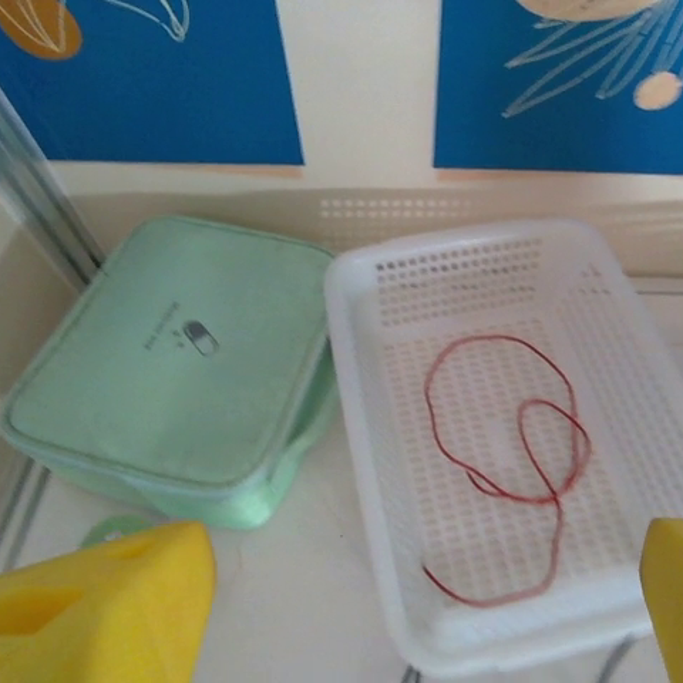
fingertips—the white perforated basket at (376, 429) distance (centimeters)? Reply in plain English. The white perforated basket at (376, 429) lies roughly 36.4cm from the fingertips.
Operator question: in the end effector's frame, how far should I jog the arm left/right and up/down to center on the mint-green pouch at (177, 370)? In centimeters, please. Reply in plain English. The alignment correction needed for the mint-green pouch at (177, 370) in the gripper's own frame is 20.1cm to the left and 14.8cm down.
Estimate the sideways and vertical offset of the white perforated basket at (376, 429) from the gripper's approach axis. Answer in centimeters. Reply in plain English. Aligning the claw with the white perforated basket at (376, 429) in the end effector's frame takes 3.7cm to the left and 18.9cm down.
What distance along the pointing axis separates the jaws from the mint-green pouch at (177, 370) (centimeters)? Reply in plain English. Moving straight along its axis, the tool tip reaches the level of the mint-green pouch at (177, 370) after 33.1cm.
